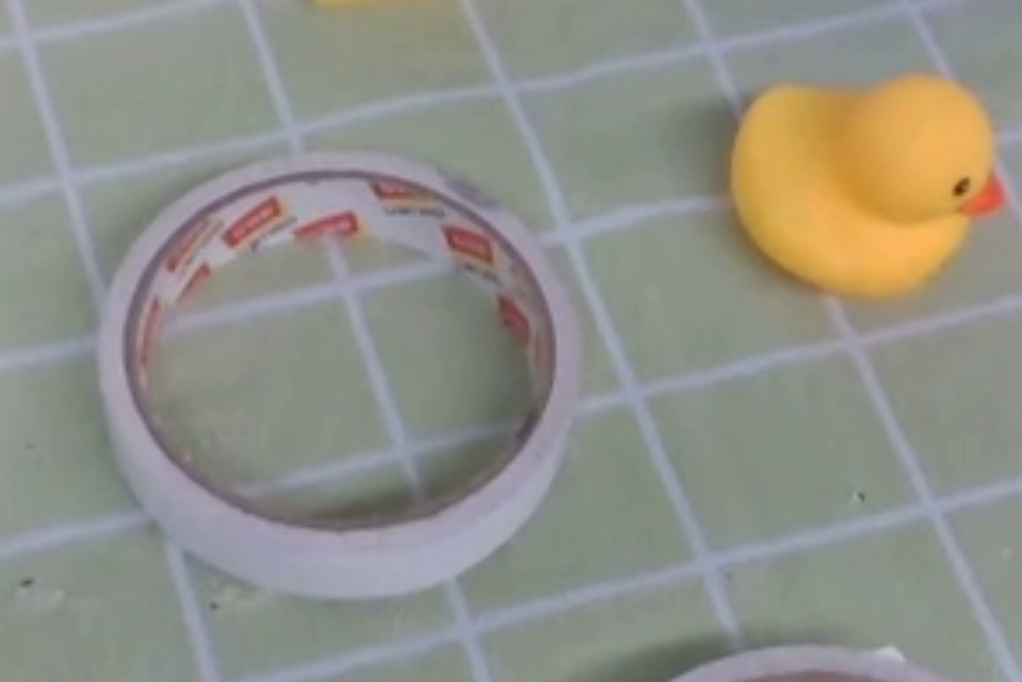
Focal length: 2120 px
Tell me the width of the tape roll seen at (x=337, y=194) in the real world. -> It's about 100 mm across.
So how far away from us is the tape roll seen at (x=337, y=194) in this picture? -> The tape roll seen at (x=337, y=194) sits about 475 mm away.
